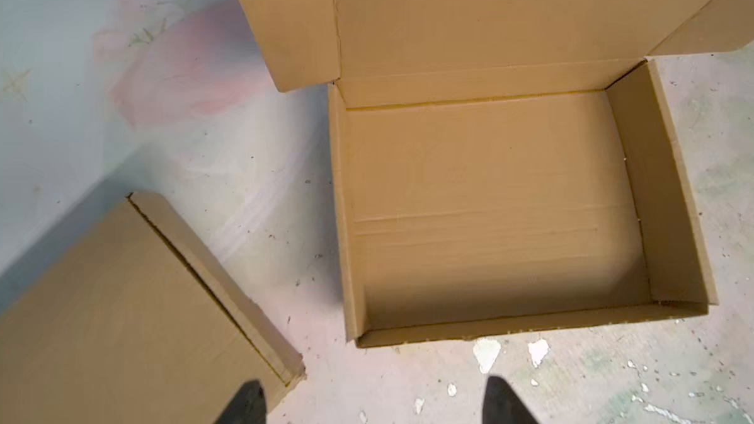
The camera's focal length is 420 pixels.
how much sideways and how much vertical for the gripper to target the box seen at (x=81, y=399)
6 inches to the left; 5 inches down
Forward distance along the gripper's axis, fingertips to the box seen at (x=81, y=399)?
4 inches
